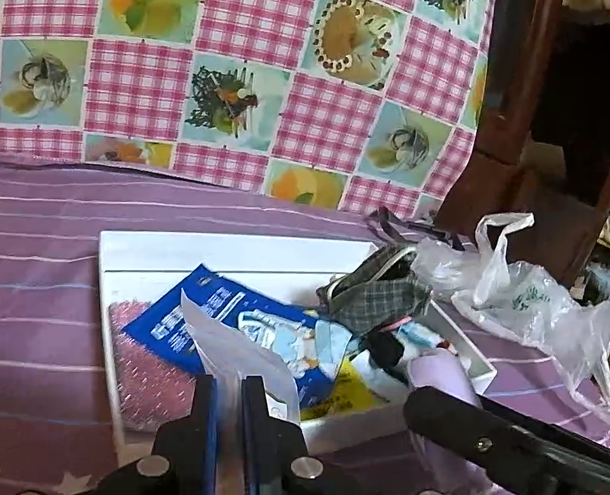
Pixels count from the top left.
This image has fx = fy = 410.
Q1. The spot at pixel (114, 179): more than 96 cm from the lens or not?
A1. no

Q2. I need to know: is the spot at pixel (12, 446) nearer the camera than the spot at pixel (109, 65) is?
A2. yes

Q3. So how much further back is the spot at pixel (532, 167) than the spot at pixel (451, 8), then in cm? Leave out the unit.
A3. 22

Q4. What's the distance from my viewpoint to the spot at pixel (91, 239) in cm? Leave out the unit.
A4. 34

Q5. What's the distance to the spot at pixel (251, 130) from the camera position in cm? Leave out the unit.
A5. 51

